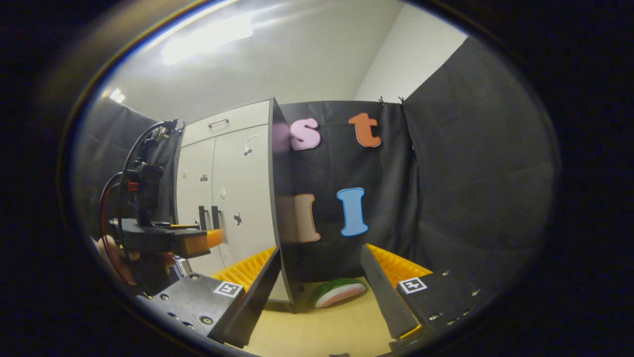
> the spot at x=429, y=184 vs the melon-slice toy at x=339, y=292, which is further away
the spot at x=429, y=184
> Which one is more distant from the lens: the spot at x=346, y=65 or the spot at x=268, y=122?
the spot at x=346, y=65
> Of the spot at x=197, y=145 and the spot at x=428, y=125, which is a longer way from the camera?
the spot at x=428, y=125
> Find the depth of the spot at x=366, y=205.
approximately 88.2 centimeters
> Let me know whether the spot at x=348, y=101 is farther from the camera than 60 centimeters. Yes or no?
yes
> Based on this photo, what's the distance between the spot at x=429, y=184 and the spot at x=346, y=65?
approximately 199.3 centimeters
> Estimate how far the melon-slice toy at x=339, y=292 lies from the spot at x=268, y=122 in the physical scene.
approximately 89.7 centimeters
